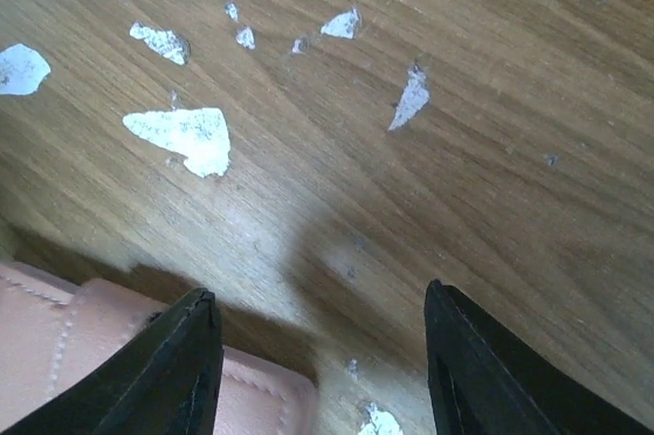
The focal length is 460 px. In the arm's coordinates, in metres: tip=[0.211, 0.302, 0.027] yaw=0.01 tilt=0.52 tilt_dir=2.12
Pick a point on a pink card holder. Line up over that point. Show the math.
Pink card holder: pixel (42, 330)
Where the gripper would land: (344, 289)
Gap right in the image: about -0.080 m
Gap up in the image: about -0.013 m
Image right, in the arm's axes = (cos(yaw), sin(yaw)) = (cos(0.01), sin(0.01)) = (1.000, 0.010)
Image up, in the arm's axes = (-sin(yaw), cos(yaw)) = (-0.010, 1.000)
Move = gap right * image right + gap up * image up = -0.080 * (1.000, 0.010) + (-0.013) * (-0.010, 1.000) = (-0.080, -0.014) m
Target = tip + move = (0.211, 0.302) + (-0.080, -0.014) = (0.131, 0.288) m
Length of the move = sqrt((-0.080)^2 + (-0.014)^2) = 0.081 m
Lined up already (within 0.02 m)? 0.081 >= 0.02, so no
